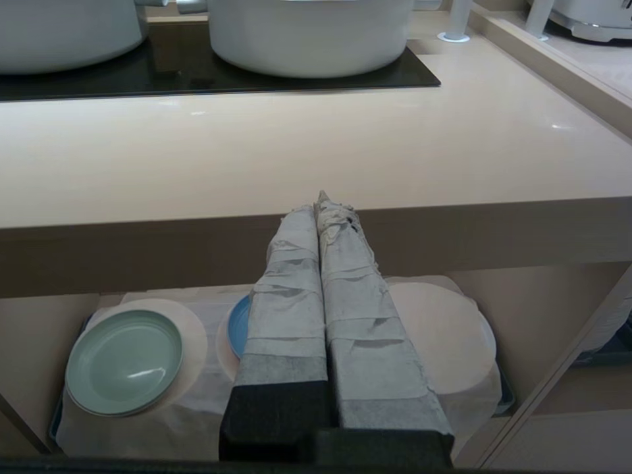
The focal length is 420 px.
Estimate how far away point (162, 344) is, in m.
0.74
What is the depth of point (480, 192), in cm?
39.7
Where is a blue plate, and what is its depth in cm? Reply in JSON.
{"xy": [237, 324], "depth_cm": 75.5}
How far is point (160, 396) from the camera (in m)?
0.68
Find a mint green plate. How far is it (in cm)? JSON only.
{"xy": [126, 357], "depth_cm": 72.5}
